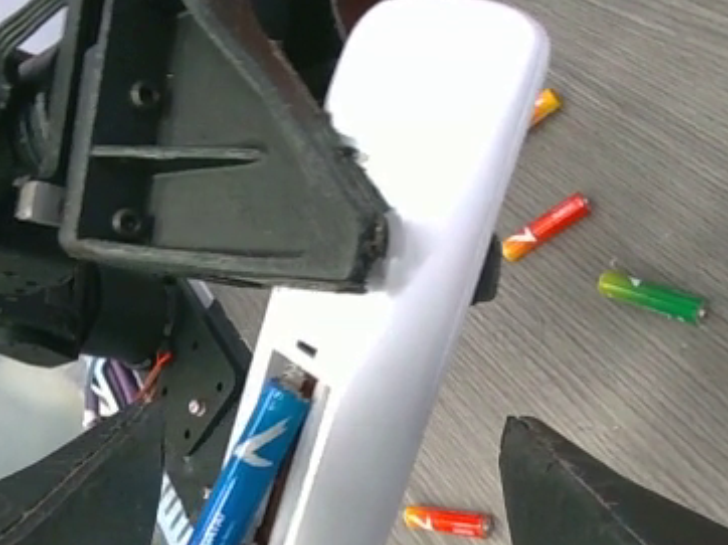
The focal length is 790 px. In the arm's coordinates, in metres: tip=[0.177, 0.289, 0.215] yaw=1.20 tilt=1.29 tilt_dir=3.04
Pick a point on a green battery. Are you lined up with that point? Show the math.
Green battery: at (678, 304)
Spot straight below the gripper: (330, 424)
Offset right in the picture ≈ 0.004 m
Offset up in the picture ≈ 0.071 m
Picture right, in the arm's axes = (cos(yaw), sin(yaw)) = (cos(1.20), sin(1.20)) = (0.362, 0.932)
Picture up, in the arm's axes = (-sin(yaw), cos(yaw)) = (-0.932, 0.362)
Move = offset right · picture right + offset up · picture up = 0.004 · (0.362, 0.932) + 0.071 · (-0.932, 0.362) = (-0.065, 0.029) m
Target = tip + move = (0.177, 0.289) + (-0.065, 0.029) = (0.112, 0.318) m
Length of the move = √((-0.065)² + 0.029²) = 0.071 m
Lined up (within 0.02 m)? 0.071 ≥ 0.02, so no
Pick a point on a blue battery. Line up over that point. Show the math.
Blue battery: at (250, 471)
Spot straight below the gripper: (330, 424)
Offset right in the picture ≈ -0.021 m
Offset up in the picture ≈ -0.008 m
Picture right, in the arm's axes = (cos(yaw), sin(yaw)) = (cos(1.20), sin(1.20)) = (0.362, 0.932)
Picture up, in the arm's axes = (-sin(yaw), cos(yaw)) = (-0.932, 0.362)
Move = offset right · picture right + offset up · picture up = -0.021 · (0.362, 0.932) + (-0.008) · (-0.932, 0.362) = (0.000, -0.022) m
Target = tip + move = (0.177, 0.289) + (0.000, -0.022) = (0.177, 0.267) m
Length of the move = √(0.000² + (-0.022)²) = 0.022 m
Lined up before the move (within 0.02 m)? 0.022 ≥ 0.02, so no
